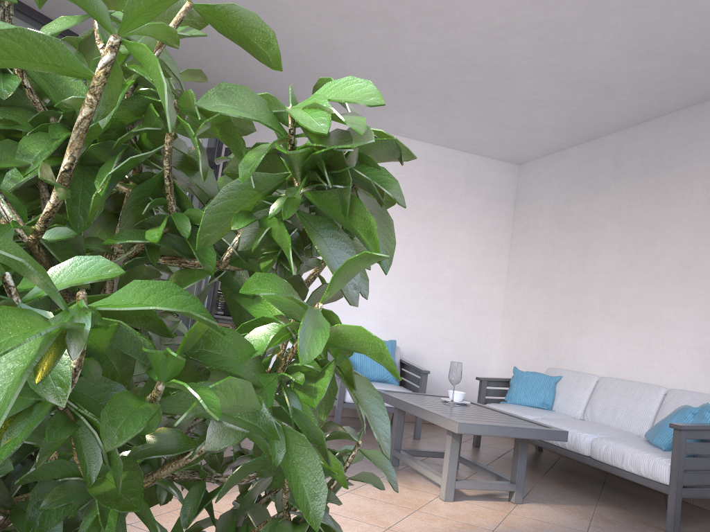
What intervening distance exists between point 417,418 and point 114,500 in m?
5.27

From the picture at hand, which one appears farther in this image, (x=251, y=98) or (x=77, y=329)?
(x=251, y=98)

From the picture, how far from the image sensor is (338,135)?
0.28 meters

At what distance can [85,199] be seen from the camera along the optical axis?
1.14ft

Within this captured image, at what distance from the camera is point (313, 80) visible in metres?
5.18

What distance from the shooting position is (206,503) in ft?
1.38

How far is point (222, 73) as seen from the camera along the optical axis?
5307 millimetres

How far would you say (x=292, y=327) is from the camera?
0.97 feet

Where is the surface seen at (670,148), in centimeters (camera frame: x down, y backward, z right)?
(-93, -484, 249)

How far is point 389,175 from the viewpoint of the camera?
315mm

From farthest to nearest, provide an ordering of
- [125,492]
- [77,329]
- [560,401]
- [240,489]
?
[560,401] > [240,489] > [125,492] > [77,329]

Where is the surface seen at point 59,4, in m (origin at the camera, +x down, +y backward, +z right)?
(-1.88, -4.41, -2.12)

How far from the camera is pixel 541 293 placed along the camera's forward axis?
240 inches

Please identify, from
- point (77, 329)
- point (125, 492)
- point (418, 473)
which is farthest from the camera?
point (418, 473)

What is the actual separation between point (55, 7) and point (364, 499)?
4017 mm

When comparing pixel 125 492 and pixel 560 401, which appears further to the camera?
pixel 560 401

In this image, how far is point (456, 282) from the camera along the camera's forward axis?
6511 millimetres

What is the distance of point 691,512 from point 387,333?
3055mm

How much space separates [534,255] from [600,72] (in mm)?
2337

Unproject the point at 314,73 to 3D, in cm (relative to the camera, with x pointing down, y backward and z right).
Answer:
(-158, -503, -33)

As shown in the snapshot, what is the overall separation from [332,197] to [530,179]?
6.62 m

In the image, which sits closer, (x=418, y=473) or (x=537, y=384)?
(x=418, y=473)

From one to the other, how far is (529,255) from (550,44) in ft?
9.05
